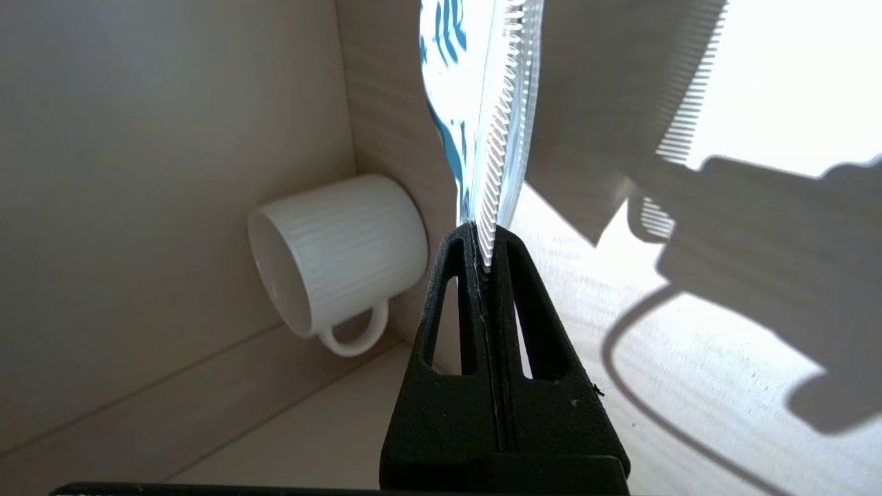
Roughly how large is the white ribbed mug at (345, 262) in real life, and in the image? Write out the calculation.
Actual span ≈ 12.7 cm
Edges: (321, 186), (372, 347)
Span in pixels = √((372 - 321)² + (347 - 186)²) = 169 px
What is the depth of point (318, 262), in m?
0.268
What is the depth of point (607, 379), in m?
0.241
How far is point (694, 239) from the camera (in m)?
0.182
